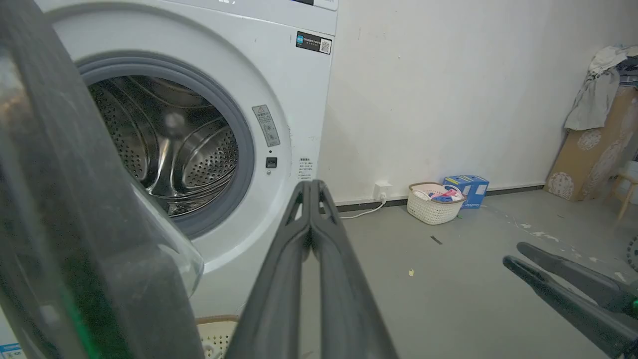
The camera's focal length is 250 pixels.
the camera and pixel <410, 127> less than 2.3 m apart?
Yes
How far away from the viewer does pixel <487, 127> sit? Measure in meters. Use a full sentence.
The depth of pixel <487, 127> is 1.48 m.
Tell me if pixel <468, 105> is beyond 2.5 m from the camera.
No
